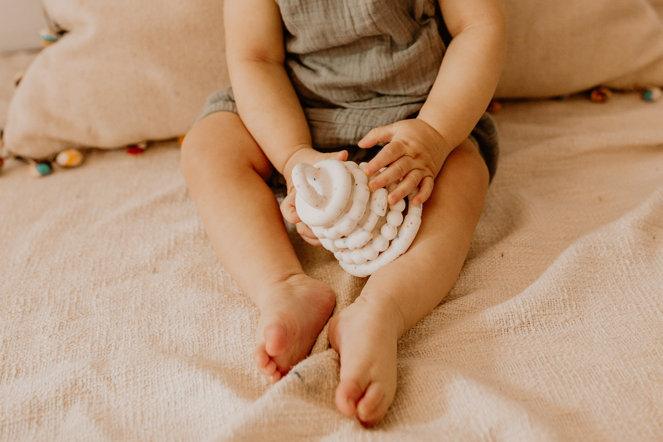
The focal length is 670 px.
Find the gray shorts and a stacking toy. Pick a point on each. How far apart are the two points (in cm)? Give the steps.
Gray shorts: at (357, 126), depth: about 56.5 cm
Stacking toy: at (353, 215), depth: about 45.4 cm
Gap in the image plane: about 7.7 cm
Depth gap = 56.5 - 45.4 = 11.1 cm
Distance = sqrt(gap in the image plane^2 + depth gap^2) = sqrt(7.7^2 + 11.1^2) = 13.5 cm
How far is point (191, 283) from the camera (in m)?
0.527
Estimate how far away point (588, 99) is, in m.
0.754
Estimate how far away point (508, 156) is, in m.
0.649
